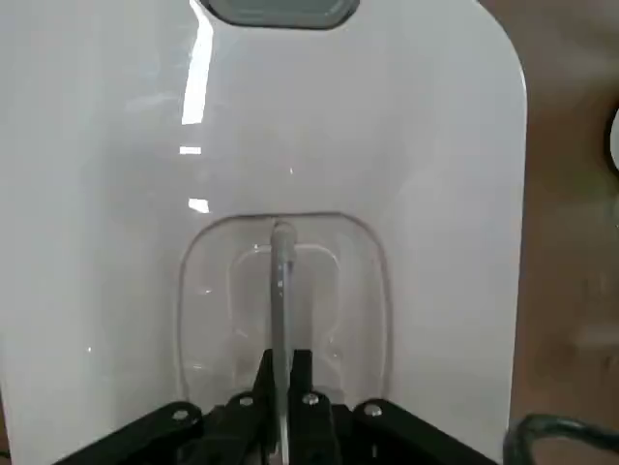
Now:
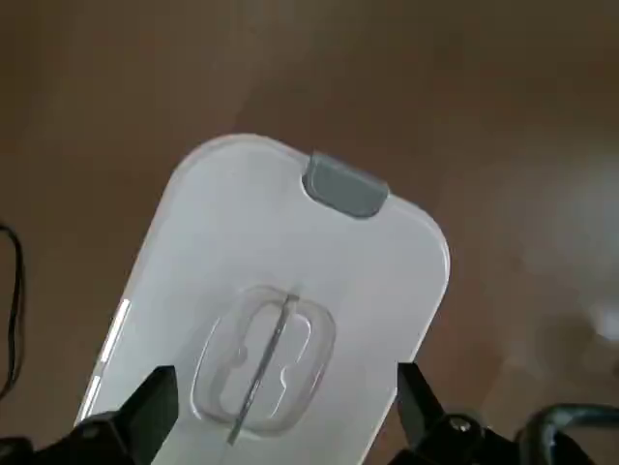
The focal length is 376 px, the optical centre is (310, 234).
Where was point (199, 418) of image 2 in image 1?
out of view
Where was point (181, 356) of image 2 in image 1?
out of view
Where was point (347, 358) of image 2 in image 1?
out of view
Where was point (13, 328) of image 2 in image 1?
out of view
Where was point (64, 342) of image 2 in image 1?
out of view
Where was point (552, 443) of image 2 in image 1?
on the gripper
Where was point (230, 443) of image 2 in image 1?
out of view
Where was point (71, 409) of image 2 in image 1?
out of view
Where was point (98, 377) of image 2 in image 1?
out of view
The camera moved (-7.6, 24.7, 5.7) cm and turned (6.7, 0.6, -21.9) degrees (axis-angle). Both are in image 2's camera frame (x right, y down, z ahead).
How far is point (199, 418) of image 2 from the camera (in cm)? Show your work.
In image 1: out of view, so can't triangulate
Depth ≈ 30.4 cm
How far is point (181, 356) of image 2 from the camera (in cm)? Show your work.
In image 1: out of view, so can't triangulate
Depth ≈ 29.1 cm
